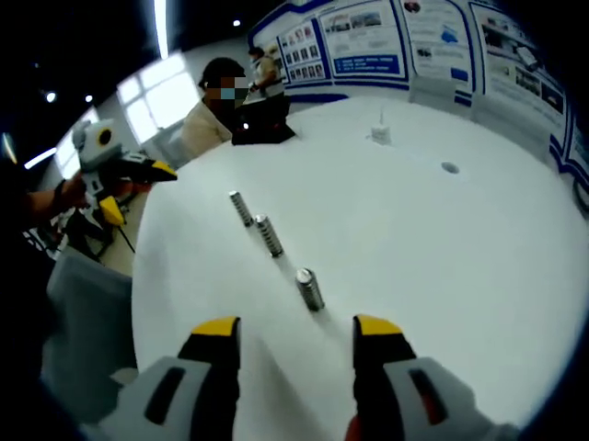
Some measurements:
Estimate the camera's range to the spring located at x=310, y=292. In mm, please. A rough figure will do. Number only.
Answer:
139
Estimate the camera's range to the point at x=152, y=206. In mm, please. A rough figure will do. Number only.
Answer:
440
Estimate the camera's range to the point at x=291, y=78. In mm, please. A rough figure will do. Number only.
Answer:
2702
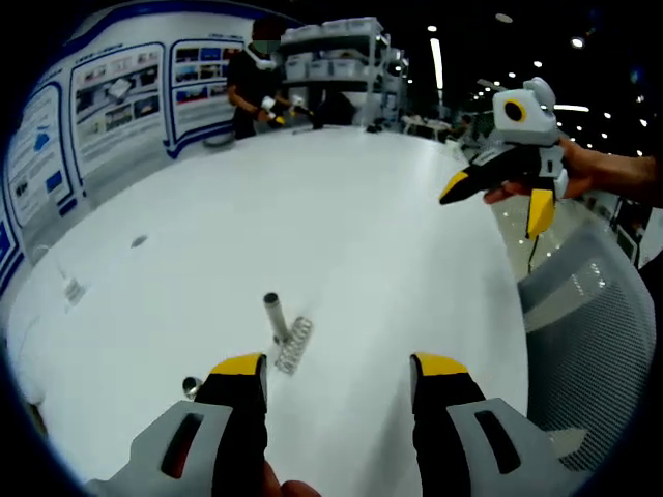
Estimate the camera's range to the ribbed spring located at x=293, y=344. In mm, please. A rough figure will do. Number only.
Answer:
176
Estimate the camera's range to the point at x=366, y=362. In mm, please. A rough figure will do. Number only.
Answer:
166
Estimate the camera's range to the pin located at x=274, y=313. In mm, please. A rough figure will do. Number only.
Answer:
148
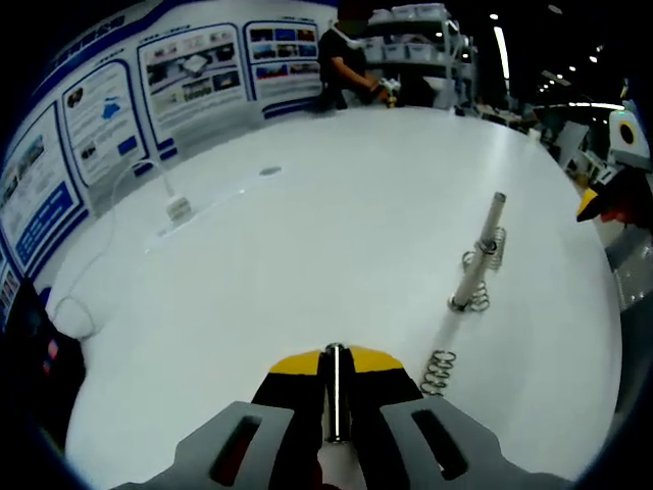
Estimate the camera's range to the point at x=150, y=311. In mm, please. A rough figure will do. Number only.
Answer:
149
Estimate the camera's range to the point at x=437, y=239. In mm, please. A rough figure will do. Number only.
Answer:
185
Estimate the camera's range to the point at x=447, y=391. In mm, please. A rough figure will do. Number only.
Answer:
91
